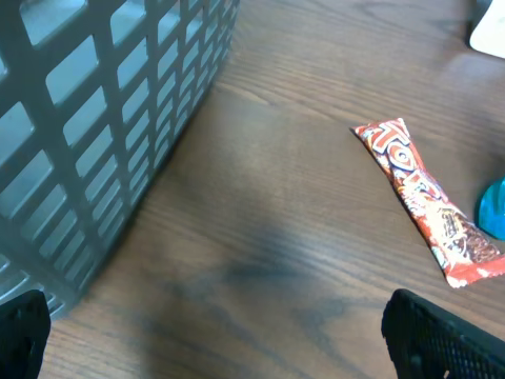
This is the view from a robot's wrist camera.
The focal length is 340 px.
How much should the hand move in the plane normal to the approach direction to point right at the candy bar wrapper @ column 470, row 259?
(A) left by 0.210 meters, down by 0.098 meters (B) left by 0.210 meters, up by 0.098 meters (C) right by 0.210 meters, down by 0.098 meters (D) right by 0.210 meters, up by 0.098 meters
C
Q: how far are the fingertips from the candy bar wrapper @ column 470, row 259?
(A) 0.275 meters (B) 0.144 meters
A
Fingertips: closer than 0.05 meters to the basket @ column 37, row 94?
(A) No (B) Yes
A
